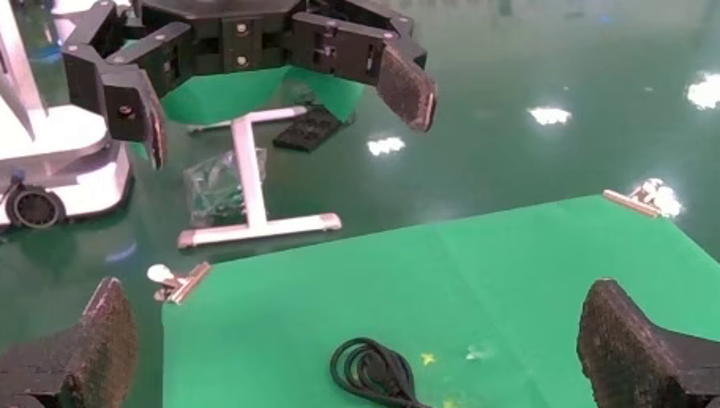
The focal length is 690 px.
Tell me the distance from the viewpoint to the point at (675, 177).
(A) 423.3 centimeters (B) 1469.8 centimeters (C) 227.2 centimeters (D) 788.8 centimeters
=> C
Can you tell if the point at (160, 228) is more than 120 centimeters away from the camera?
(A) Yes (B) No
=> A
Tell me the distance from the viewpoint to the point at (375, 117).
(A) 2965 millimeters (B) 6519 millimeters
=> A
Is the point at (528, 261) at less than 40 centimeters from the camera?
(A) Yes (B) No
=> B
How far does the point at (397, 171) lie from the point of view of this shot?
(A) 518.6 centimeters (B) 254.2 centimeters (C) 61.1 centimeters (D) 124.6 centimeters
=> B
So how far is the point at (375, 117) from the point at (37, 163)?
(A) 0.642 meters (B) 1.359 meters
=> B
